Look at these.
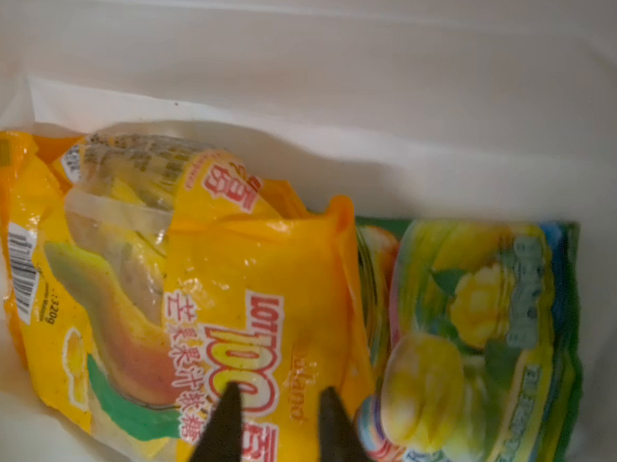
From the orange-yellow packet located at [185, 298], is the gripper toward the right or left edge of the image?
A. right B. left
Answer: A. right
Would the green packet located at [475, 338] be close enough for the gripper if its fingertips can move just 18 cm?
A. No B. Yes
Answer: B. Yes
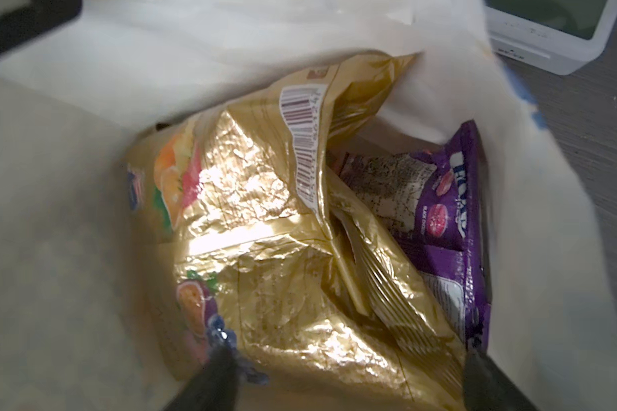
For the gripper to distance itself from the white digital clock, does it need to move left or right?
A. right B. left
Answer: B. left
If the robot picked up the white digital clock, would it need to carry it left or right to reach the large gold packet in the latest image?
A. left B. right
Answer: A. left
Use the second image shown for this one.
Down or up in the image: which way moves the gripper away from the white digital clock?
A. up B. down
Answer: B. down
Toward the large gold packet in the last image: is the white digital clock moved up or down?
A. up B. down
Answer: B. down
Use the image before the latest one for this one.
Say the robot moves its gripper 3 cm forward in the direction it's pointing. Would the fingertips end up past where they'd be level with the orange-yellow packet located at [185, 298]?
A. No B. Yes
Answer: A. No
